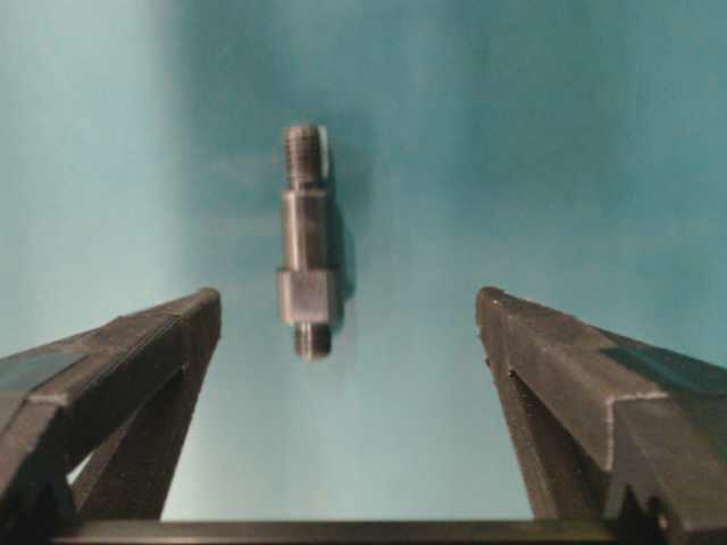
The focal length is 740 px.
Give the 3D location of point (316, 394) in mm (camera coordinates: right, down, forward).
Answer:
(-13, 35, 230)

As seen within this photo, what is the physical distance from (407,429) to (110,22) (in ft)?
0.49

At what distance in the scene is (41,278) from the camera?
8.71 inches

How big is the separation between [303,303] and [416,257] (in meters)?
0.04

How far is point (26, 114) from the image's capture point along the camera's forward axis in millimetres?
212

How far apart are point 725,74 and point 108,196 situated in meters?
0.18

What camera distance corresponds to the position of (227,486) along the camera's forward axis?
236 millimetres

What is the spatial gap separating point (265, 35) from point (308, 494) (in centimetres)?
14.1

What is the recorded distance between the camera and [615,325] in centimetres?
23.0

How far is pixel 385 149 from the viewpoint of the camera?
0.710 feet

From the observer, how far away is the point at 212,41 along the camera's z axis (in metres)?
0.21

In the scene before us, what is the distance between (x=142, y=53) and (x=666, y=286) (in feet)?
0.56

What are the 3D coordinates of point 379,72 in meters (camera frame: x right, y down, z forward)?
(0.006, -0.061, 0.212)

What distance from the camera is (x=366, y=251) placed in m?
0.22

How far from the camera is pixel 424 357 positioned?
230 mm

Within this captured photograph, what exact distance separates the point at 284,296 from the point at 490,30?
0.10 metres

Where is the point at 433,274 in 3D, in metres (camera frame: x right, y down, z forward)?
(0.023, -0.003, 0.225)

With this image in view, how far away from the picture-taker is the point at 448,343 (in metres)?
0.23
